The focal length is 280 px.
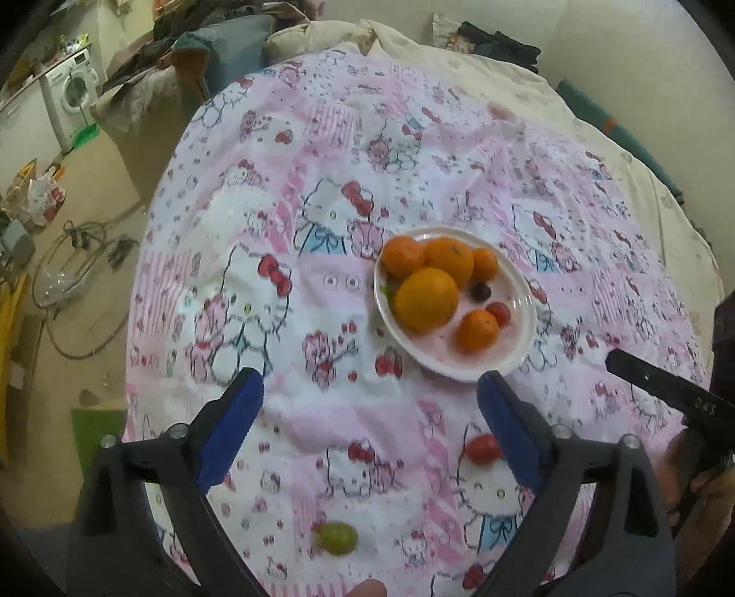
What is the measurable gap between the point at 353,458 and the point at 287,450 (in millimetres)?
56

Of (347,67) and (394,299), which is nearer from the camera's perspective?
(394,299)

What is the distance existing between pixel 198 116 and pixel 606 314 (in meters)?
0.673

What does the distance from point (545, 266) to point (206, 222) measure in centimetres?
45.7

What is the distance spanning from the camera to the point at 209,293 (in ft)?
0.798

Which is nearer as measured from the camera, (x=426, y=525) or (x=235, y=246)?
(x=426, y=525)

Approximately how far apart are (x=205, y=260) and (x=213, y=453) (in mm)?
244

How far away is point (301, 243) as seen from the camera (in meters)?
0.296

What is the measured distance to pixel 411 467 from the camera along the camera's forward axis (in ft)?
0.708

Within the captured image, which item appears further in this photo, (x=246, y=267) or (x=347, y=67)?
(x=347, y=67)

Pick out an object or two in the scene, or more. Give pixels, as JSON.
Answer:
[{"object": "green grape", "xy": [339, 538]}]

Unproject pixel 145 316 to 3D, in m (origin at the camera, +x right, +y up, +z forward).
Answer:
(-0.249, -0.024, 0.242)

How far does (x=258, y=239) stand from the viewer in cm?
27.5

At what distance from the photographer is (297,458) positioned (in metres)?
0.198

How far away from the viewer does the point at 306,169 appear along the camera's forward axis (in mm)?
362

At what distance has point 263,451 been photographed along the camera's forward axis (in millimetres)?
192

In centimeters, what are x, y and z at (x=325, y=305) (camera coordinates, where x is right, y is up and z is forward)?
(-4.2, -1.0, 26.8)

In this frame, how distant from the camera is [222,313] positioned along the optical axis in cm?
23.1
